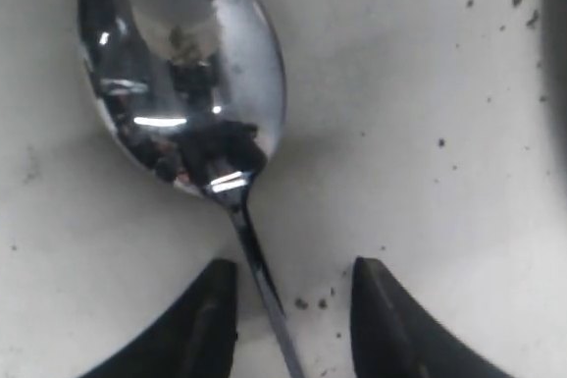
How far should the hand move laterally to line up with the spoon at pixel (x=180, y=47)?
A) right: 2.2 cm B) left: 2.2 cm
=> B)
